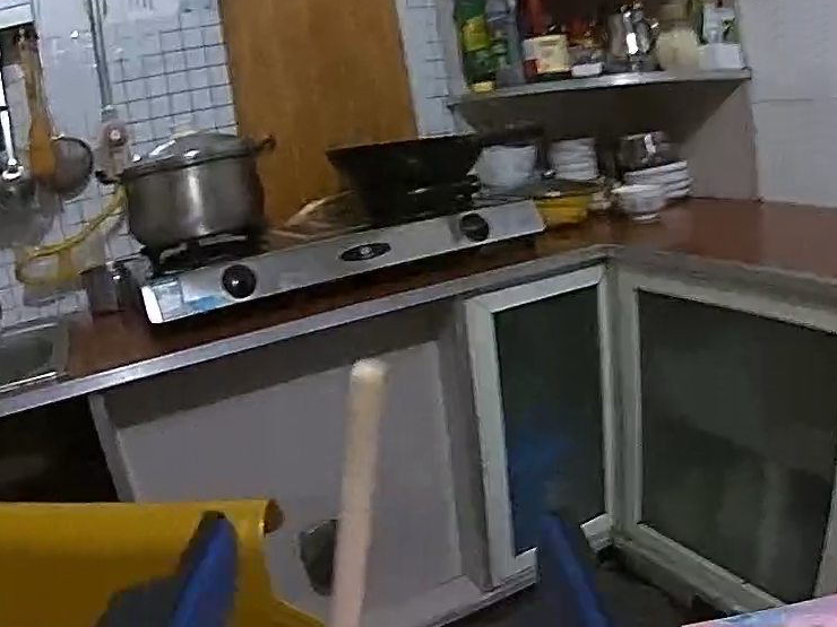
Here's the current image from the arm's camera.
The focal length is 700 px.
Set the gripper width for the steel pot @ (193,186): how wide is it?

22.9 cm

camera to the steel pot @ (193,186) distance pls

109.3 cm

